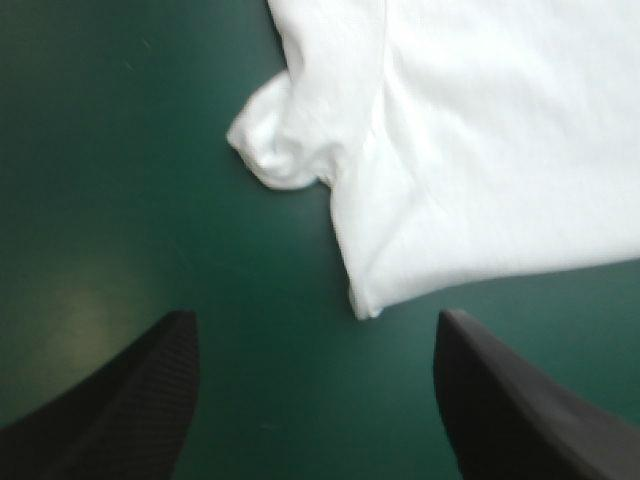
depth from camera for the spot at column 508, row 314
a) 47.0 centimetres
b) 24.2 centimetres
b
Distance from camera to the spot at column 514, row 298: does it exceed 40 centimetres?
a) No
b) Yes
a
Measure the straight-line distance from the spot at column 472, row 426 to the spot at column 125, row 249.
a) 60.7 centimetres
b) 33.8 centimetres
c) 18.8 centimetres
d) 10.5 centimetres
c
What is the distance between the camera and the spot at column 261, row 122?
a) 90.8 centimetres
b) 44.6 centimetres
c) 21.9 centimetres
c
